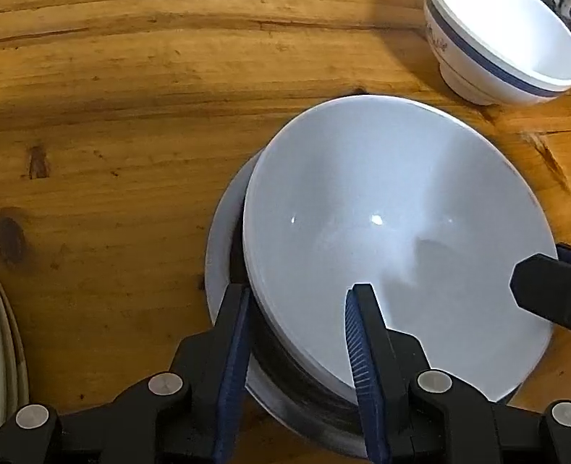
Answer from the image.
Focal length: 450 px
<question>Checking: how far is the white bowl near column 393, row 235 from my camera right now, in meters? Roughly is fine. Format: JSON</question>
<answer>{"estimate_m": 0.17}</answer>
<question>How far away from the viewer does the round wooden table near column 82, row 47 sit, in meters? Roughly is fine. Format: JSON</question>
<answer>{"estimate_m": 0.22}</answer>
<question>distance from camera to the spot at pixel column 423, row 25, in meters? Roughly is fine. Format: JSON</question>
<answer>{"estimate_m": 0.29}</answer>
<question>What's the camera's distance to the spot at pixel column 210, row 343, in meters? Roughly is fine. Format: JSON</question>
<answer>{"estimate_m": 0.10}</answer>
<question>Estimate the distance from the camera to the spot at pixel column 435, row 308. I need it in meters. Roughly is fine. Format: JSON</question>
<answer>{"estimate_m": 0.16}</answer>
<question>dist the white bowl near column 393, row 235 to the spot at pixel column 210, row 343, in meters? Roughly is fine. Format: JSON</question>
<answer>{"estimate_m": 0.10}</answer>
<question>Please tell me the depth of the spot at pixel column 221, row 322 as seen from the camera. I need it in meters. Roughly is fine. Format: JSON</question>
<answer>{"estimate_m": 0.10}</answer>
